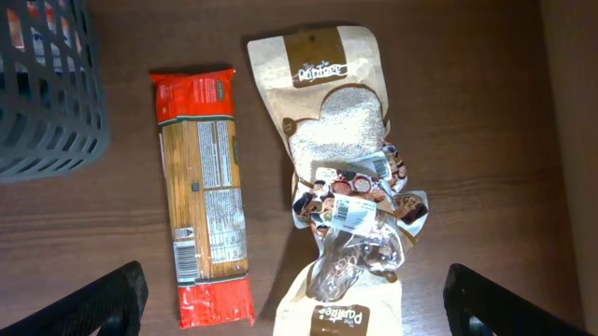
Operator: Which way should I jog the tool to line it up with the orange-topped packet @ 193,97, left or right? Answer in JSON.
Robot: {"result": "left"}
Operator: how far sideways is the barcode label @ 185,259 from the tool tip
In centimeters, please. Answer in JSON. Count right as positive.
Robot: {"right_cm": -12.2}
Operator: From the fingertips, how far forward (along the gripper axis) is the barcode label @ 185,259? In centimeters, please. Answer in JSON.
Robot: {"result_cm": 18.5}
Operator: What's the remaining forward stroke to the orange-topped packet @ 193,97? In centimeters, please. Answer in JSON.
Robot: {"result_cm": 26.9}
